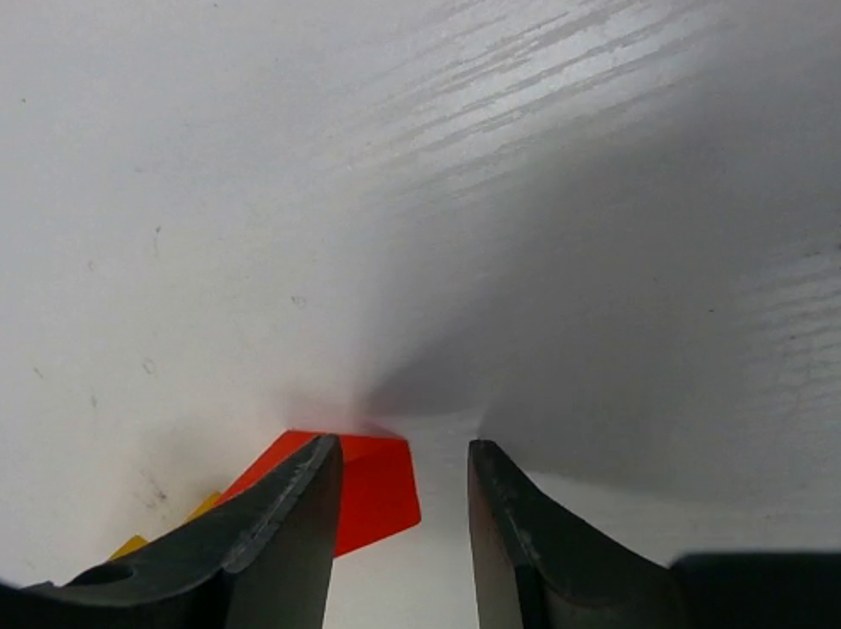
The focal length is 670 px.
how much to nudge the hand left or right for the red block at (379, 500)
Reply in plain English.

The TCP must translate sideways to align with the red block at (379, 500), by 0.6 cm to the left.

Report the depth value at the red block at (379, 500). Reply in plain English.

Looking through the camera, the red block at (379, 500) is about 15.5 cm away.

